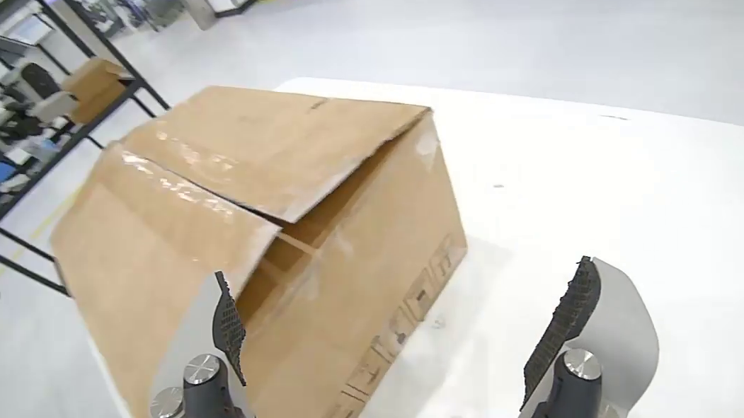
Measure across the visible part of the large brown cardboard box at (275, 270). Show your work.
Physical span ≈ 37.4 cm
Endpoints: (53, 249), (442, 287)
Span in the image = √((442 - 53)² + (287 - 249)²) = 391 px
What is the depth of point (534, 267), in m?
0.307
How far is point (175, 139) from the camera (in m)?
0.296
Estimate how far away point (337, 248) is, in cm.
19.5
